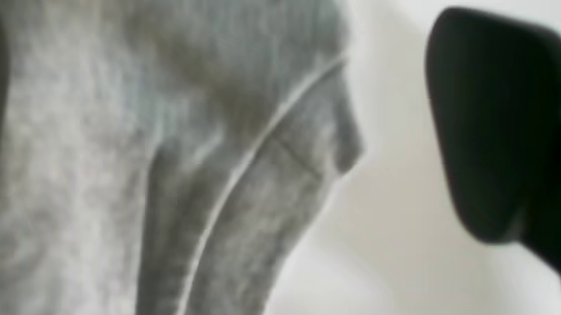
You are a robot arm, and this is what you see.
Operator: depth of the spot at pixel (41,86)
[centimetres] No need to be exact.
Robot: 11
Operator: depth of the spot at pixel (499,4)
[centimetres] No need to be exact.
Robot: 15
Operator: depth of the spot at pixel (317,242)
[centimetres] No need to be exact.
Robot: 15
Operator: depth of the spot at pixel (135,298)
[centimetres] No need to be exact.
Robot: 12
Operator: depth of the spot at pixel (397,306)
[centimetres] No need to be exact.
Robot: 15
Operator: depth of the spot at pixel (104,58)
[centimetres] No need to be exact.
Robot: 11
